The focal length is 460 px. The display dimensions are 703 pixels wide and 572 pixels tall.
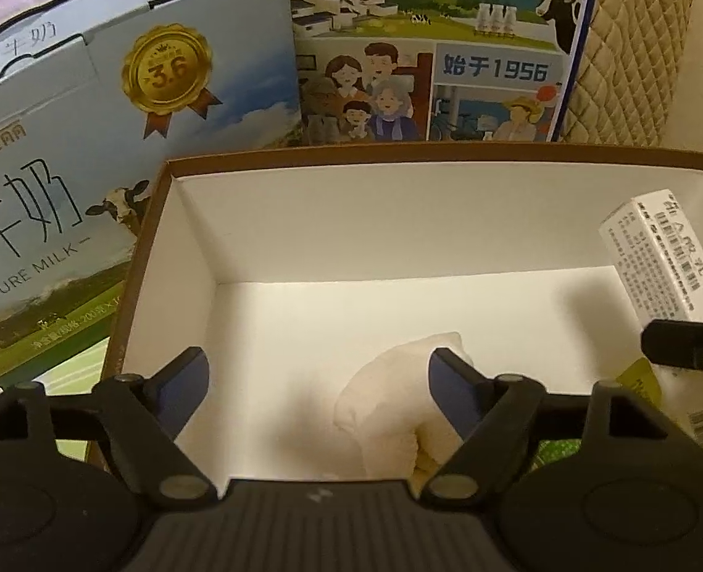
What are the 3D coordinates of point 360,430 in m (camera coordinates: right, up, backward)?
(0.005, -0.070, -0.216)

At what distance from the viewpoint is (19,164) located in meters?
0.17

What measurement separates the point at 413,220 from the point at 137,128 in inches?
6.30

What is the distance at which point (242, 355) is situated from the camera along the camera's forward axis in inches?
11.29

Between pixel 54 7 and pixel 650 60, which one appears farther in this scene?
pixel 650 60

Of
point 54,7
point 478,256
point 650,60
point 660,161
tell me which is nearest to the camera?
point 54,7

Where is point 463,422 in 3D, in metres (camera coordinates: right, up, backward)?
(0.030, -0.037, -0.117)

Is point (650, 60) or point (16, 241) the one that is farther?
point (650, 60)

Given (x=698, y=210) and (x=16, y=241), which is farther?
(x=698, y=210)

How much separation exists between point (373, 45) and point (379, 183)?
107 millimetres

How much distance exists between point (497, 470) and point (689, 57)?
0.80 metres

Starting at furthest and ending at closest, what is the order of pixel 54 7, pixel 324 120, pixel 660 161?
pixel 324 120 > pixel 660 161 > pixel 54 7

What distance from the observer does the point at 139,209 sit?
237mm

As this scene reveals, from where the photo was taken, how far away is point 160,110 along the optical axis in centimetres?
20.1

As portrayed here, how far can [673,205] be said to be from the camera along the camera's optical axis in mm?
173

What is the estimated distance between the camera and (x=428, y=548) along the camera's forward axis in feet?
0.17

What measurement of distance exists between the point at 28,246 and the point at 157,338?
0.300ft

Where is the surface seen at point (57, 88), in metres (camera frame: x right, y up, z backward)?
(-0.128, 0.084, -0.158)

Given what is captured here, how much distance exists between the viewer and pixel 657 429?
72mm

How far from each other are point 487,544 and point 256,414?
23.1 centimetres

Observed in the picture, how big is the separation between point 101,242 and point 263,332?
0.12 meters

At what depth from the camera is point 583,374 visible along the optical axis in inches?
10.77

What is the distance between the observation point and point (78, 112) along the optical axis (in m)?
0.17
